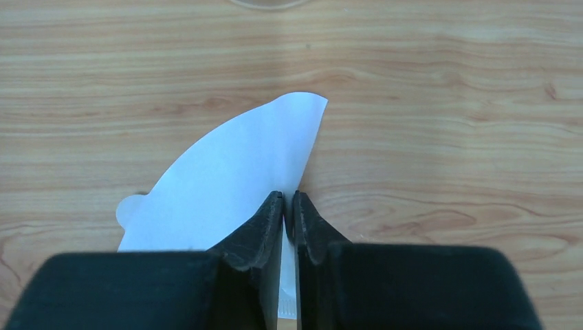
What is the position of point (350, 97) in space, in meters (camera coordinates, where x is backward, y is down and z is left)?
(-0.152, -0.034, -0.032)

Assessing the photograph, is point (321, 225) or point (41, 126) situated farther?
point (41, 126)

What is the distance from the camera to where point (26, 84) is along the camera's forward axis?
0.487ft

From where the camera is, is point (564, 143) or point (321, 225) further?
point (564, 143)

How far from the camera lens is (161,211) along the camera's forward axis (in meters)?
0.15

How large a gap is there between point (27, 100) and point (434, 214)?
218 mm

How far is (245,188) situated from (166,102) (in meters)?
0.06

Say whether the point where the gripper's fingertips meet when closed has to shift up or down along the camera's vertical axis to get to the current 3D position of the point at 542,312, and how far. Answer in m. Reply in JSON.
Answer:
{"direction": "down", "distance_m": 0.063}

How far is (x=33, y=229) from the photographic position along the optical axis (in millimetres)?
151

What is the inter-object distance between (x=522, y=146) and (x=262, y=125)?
138 millimetres

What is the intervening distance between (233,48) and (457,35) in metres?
0.12

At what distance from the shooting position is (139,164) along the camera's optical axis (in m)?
0.15

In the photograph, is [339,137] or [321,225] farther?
[339,137]

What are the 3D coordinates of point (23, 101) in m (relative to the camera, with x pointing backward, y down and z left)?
(-0.149, -0.032, 0.135)

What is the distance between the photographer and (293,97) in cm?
15.1

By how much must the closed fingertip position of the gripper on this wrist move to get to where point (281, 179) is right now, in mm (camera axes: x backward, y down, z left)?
(0, -10, -2)

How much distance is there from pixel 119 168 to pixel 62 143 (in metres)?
0.03

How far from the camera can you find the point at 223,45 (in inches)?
5.89

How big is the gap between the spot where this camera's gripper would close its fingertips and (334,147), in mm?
40

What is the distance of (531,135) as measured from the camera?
0.15 meters

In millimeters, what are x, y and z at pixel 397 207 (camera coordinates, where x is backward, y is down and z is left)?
(-155, 23, -57)

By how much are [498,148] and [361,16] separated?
0.10 meters

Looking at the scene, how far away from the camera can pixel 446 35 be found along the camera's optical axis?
0.498 feet

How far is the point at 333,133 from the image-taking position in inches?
6.00

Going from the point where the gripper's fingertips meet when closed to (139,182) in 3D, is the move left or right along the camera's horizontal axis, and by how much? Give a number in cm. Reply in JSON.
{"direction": "left", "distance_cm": 7.1}
